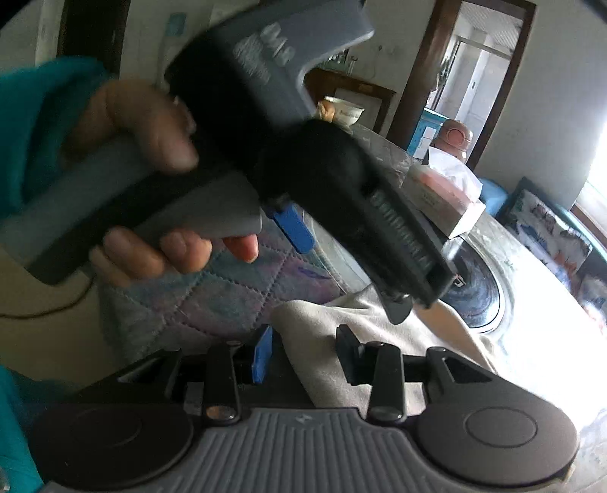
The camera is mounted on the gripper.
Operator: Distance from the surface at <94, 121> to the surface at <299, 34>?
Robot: 9.5 cm
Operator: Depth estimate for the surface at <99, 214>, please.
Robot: 9.2 cm
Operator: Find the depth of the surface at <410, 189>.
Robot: 41.4 cm
